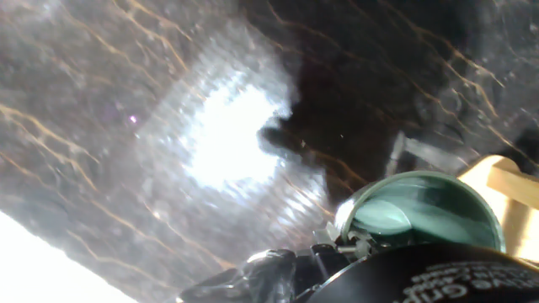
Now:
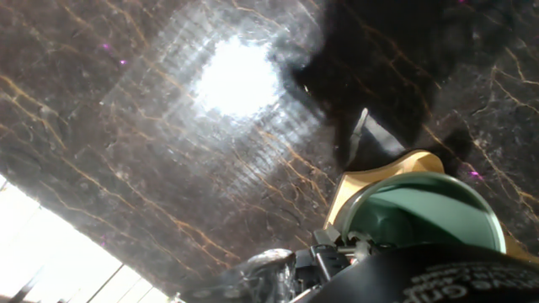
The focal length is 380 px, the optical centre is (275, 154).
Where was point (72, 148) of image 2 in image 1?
[104, 189]
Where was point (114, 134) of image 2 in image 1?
[152, 169]
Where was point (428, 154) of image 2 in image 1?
[502, 158]
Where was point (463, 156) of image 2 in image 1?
[536, 157]
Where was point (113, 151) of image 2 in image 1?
[151, 189]
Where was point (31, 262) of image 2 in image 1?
out of view
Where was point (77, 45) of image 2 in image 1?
[109, 75]
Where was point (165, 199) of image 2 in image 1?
[209, 239]
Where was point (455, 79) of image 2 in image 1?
[517, 75]
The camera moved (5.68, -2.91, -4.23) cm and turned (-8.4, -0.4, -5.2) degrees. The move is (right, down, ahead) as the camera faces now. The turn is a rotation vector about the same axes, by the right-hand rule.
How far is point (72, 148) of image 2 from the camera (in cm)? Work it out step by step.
Match in image 1: (104, 189)
Lens distortion: small
With the camera's turn undone = (104, 189) rotated by (8.4, 0.4, 5.2) degrees = (107, 118)
Disparity in x = 107 - 72 = 35 px
Pixels from centre = 107 - 275 = -168 px
Depth = (focal length * move right - pixels from centre * move ahead) / disparity = (380 * 5.68 - (-168) * (-4.23)) / 35 = (2158.4 - 710.64) / 35 = 1447.76 / 35 = 41.4 cm
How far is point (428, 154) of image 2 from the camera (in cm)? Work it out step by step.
Match in image 1: (502, 158)
Lens distortion: small
With the camera's turn undone = (502, 158) rotated by (8.4, 0.4, 5.2) degrees = (508, 123)
Disparity in x = 508 - 428 = 80 px
Pixels from centre = 508 - 275 = 233 px
Depth = (focal length * move right - pixels from centre * move ahead) / disparity = (380 * 5.68 - 233 * (-4.23)) / 80 = (2158.4 - (-985.59)) / 80 = 3143.99 / 80 = 39.3 cm
